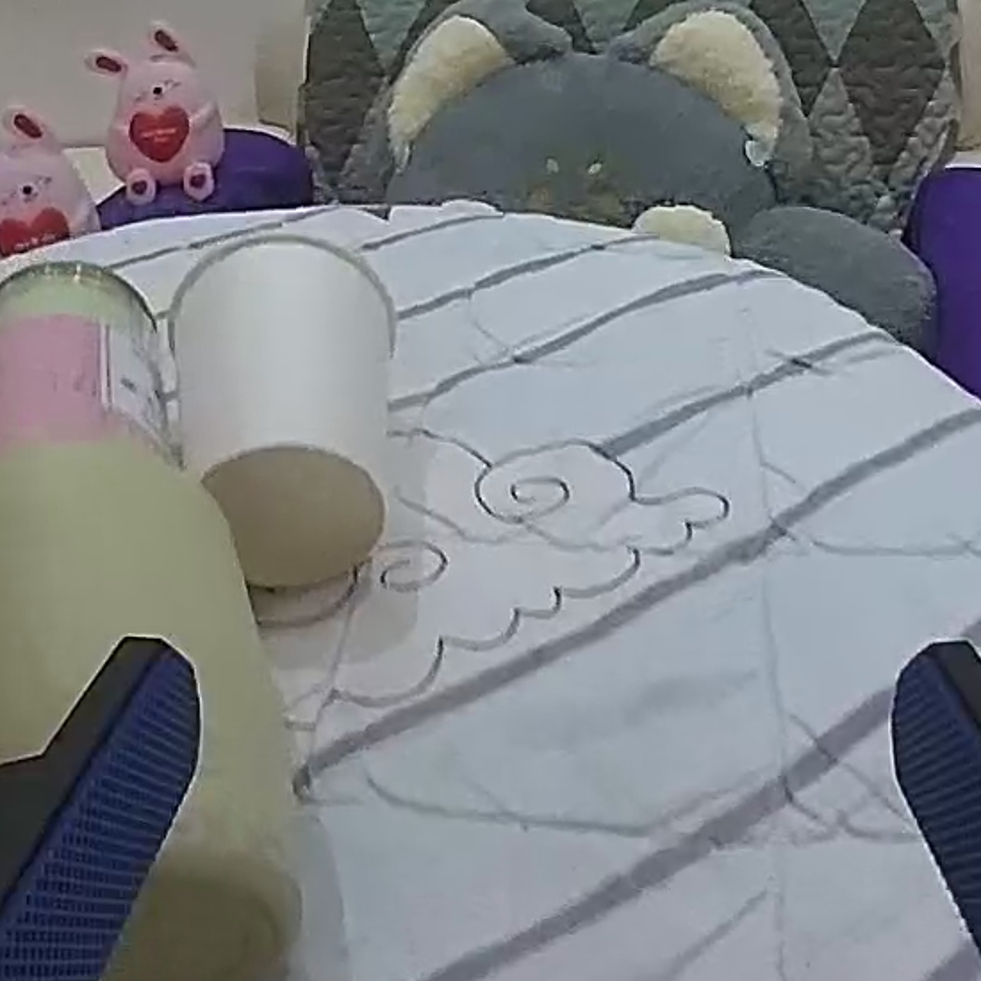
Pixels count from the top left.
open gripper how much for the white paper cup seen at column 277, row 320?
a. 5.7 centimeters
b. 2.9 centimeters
a
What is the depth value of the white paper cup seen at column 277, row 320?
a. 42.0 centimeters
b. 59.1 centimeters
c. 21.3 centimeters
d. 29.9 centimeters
d
